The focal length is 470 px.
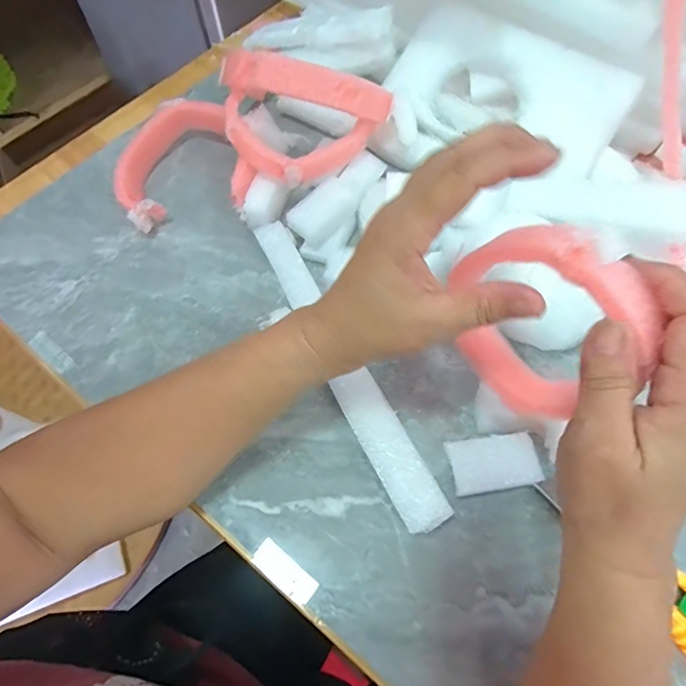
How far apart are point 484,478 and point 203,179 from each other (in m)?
0.35

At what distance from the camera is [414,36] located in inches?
16.49

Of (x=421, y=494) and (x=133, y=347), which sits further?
(x=133, y=347)

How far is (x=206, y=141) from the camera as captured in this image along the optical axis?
44.5 centimetres

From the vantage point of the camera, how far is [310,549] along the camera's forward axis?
282 mm

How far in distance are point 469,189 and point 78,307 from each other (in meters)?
0.31

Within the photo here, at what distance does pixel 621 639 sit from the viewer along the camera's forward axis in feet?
0.61

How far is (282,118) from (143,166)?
0.14 metres

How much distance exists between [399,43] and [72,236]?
1.104 feet

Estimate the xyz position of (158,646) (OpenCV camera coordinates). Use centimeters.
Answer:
(-14.0, 23.0, 35.5)

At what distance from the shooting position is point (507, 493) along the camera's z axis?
0.962 feet

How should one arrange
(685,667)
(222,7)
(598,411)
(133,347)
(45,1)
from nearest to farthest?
(598,411)
(685,667)
(133,347)
(222,7)
(45,1)

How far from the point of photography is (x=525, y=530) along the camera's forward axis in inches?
11.21

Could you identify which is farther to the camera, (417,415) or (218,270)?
(218,270)

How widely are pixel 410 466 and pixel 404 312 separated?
0.376ft

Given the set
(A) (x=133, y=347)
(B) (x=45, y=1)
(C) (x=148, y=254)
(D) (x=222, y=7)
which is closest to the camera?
(A) (x=133, y=347)

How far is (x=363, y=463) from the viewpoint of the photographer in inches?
12.03

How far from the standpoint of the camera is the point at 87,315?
14.19 inches

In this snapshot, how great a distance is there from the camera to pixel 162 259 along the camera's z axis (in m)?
0.39

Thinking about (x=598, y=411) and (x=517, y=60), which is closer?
(x=598, y=411)

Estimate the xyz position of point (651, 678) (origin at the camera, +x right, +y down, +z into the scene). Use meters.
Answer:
(0.124, 0.134, 0.187)

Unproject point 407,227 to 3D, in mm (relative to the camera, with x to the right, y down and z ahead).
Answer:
(27, -49, 198)

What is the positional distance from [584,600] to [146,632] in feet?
1.08
